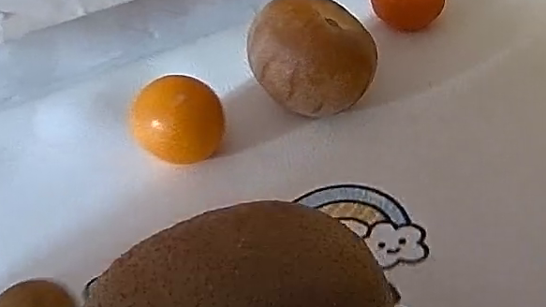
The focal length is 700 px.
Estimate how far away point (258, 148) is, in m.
0.271
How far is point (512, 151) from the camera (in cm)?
24.5
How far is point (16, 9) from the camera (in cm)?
28.1
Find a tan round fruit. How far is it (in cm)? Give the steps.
Pixel: (314, 55)
Opposite edges: (259, 12), (361, 96)
Span in pixels = √((361 − 259)² + (96 − 12)²) = 132 px
True span ≈ 5.0 cm
Depth = focal length × true span ÷ span in pixels = 700 × 5.0 ÷ 132 = 26.5 cm
